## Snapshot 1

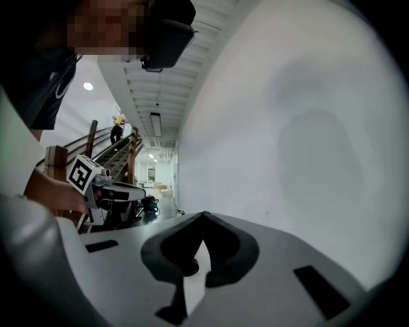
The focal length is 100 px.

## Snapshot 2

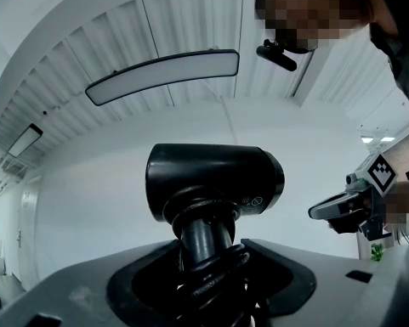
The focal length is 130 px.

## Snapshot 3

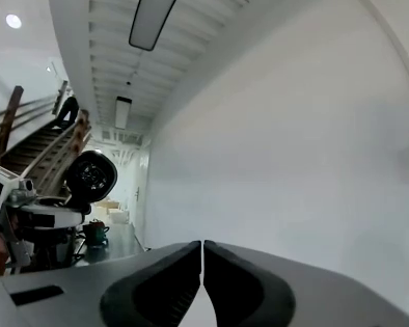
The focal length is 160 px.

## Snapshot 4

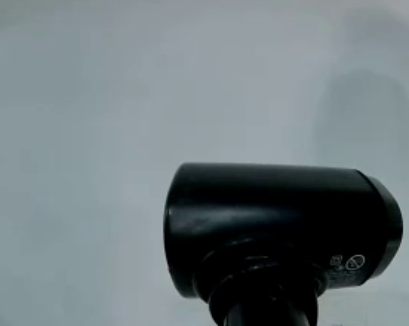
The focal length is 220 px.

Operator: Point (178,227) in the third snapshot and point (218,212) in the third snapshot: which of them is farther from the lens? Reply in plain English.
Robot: Point (178,227) in the third snapshot is the more distant one.
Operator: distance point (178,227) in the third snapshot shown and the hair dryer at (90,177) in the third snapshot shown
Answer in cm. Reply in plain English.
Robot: I'd say 133.0 centimetres.
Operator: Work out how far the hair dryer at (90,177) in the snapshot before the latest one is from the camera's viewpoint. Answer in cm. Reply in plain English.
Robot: Estimated at 22.4 centimetres.
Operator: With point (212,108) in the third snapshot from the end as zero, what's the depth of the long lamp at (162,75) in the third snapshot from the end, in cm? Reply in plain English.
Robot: Roughly -58.1 centimetres.
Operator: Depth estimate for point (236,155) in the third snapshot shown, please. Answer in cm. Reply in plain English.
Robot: It's about 85.7 centimetres away.
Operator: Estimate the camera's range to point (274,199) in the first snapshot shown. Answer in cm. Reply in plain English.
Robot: The depth is 27.9 centimetres.
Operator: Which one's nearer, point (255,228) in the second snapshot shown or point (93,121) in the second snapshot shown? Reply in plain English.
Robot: Point (255,228) in the second snapshot shown is nearer.
